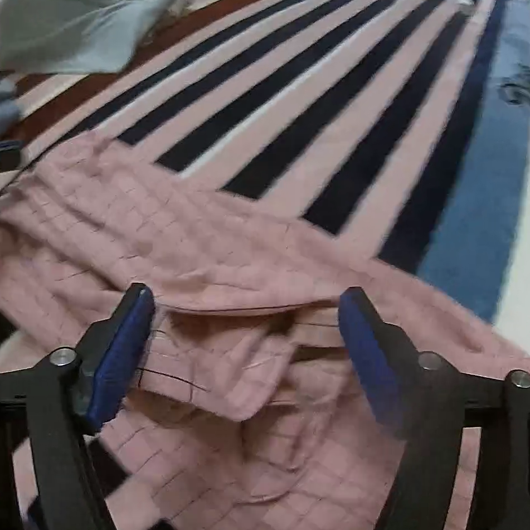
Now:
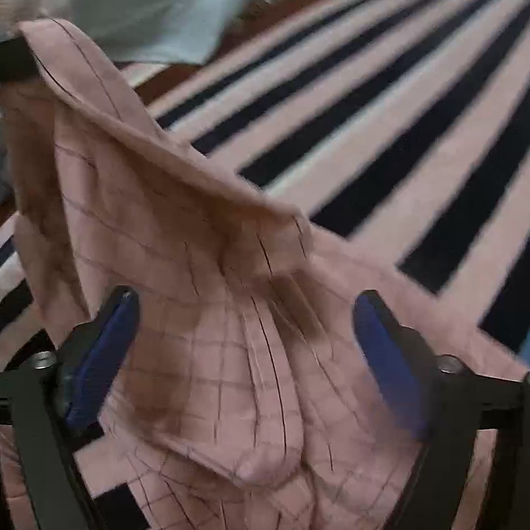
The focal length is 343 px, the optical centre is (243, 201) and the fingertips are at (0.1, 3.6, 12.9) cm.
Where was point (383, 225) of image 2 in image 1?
[282, 189]
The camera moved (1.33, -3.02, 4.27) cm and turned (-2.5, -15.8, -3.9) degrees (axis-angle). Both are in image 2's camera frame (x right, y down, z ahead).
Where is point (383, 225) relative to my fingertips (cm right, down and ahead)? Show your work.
Same point in image 1: (282, 189)
Lens distortion: small
Without the rotation = (282, 189) rotated by (2.5, 15.8, 3.9) degrees = (385, 179)
Disparity in y = 179 - 225 = -46 px
Pixels from centre = 179 - 201 = -22 px
Depth = (focal length · move down - pixels from centre · move ahead) / disparity = (343 · (-3.02) - (-22) · 4.27) / (-46) = (-1035.86 - (-93.94)) / (-46) = -941.92 / (-46) = 20.5 cm
Right of the camera ≈ 8.9 cm
Down from the camera ≈ 1.5 cm
Offset = (right, down, depth) - fingertips = (8.9, 1.5, 20.5) - (0.1, 3.6, 12.9) = (8.8, -2.1, 7.6) cm
Between the fingers? no
